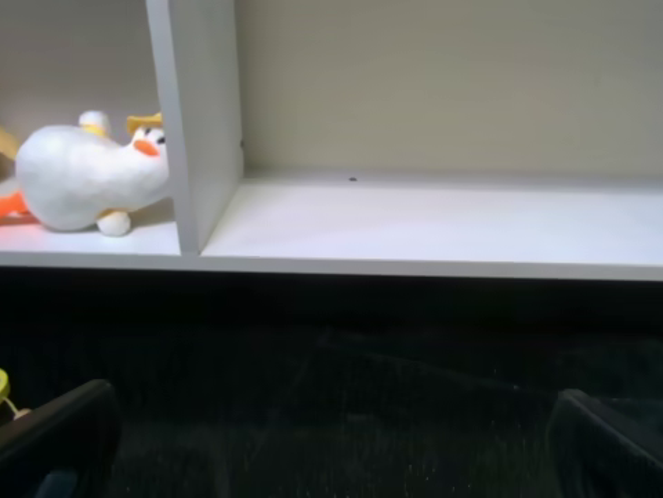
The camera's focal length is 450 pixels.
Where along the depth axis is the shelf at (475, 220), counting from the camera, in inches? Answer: 14.3 in
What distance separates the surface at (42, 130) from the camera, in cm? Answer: 32.8 cm
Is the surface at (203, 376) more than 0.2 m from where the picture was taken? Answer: Yes
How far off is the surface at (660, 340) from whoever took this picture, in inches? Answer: 14.7 in
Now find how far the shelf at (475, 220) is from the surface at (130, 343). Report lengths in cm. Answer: 29.8 cm
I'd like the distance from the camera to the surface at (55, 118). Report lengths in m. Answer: 0.442 m
